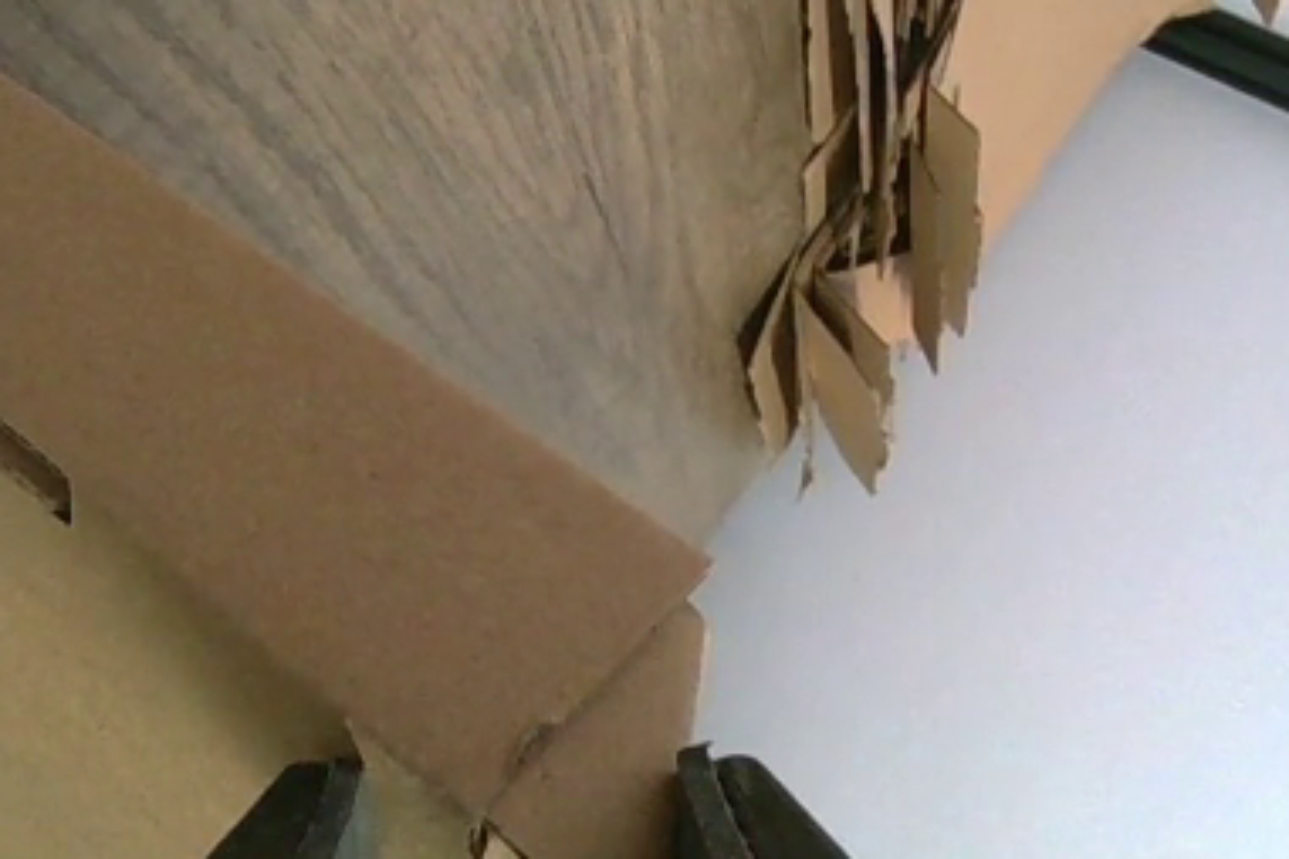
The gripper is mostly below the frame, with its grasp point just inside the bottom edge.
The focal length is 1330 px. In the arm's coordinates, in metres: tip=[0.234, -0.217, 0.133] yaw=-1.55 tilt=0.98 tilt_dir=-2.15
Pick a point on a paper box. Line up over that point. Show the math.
Paper box: pixel (89, 532)
Spot straight below the gripper: (522, 832)
Offset right in the image ≈ -0.005 m
Offset up in the image ≈ 0.008 m
Image right, in the arm's axes = (cos(yaw), sin(yaw)) = (cos(-1.55), sin(-1.55)) = (0.021, -1.000)
Image up, in the arm's axes = (-sin(yaw), cos(yaw)) = (1.000, 0.021)
Move = offset right · image right + offset up · image up = -0.005 · (0.021, -1.000) + 0.008 · (1.000, 0.021) = (0.008, 0.005) m
Goal = tip + move = (0.234, -0.217) + (0.008, 0.005) = (0.242, -0.212) m
Length of the move = √(0.008² + 0.005²) = 0.009 m
Already lined up (within 0.02 m)? 0.009 < 0.02, so yes
